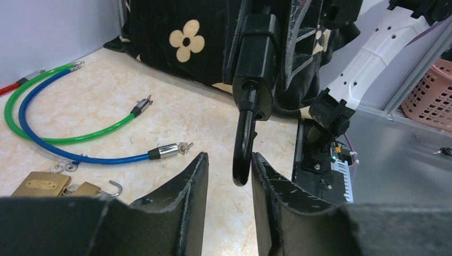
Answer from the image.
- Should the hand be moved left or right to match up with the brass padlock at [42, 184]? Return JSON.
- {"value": "left"}
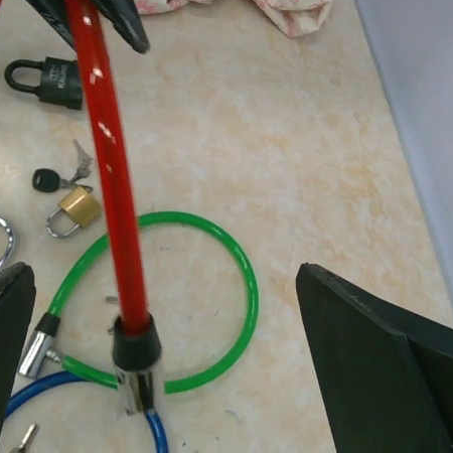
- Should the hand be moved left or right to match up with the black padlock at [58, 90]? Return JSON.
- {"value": "left"}
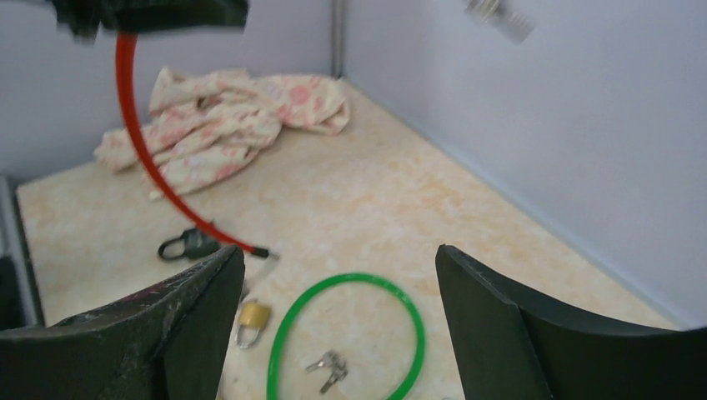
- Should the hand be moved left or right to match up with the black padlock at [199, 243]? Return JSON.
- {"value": "left"}
